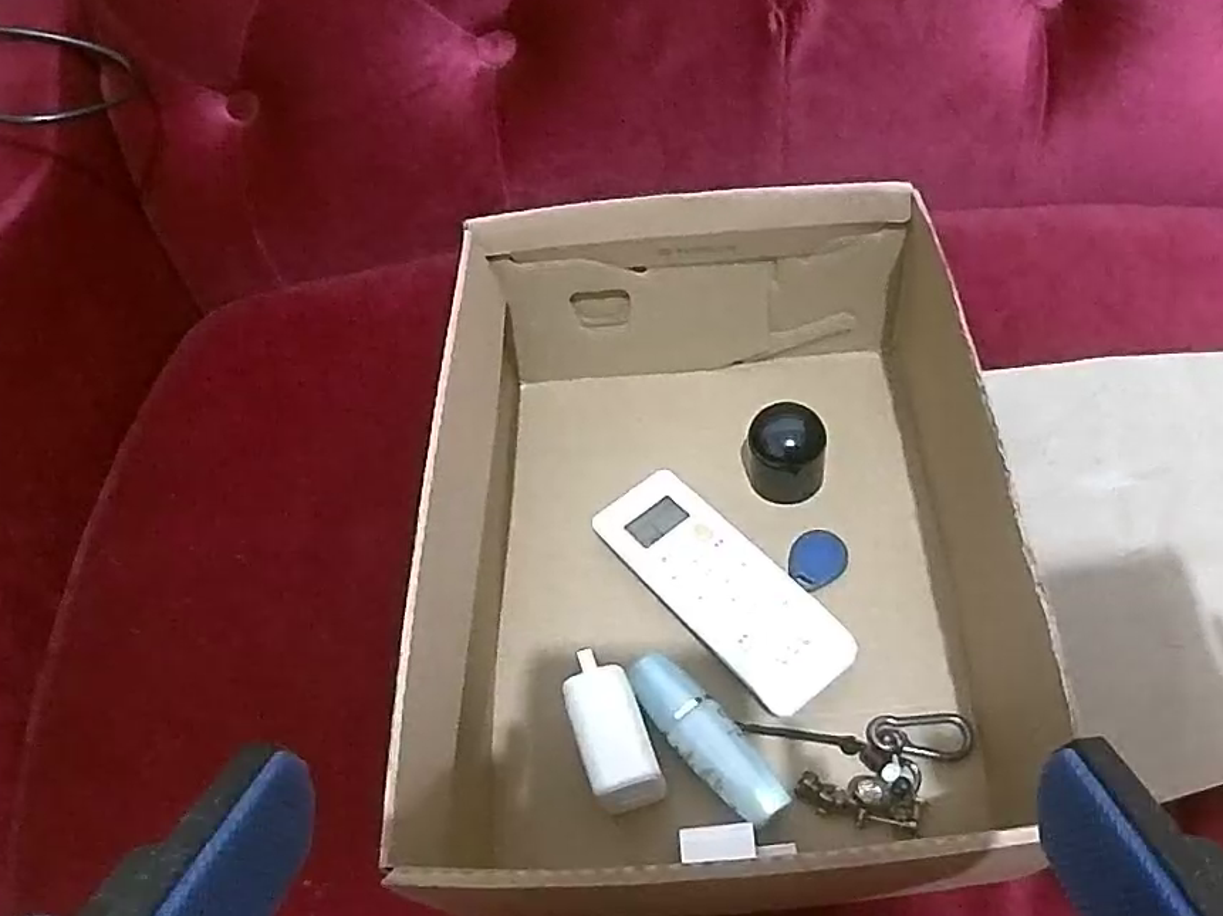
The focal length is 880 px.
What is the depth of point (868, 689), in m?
0.368
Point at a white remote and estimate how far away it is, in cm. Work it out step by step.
Position in the image: (723, 590)
Opposite edges: (686, 627), (761, 551)
Span in pixels = √((761 − 686)² + (627 − 551)²) = 107 px
Physical span ≈ 4.8 cm
Depth = focal length × physical span ÷ span in pixels = 880 × 4.8 ÷ 107 = 39.5 cm
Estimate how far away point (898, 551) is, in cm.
40.4
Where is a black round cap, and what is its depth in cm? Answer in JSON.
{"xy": [784, 448], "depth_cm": 40.0}
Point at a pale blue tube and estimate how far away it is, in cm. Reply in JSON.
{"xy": [709, 756], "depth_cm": 33.8}
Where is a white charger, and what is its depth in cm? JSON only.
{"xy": [610, 749], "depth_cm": 32.2}
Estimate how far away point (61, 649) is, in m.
0.414
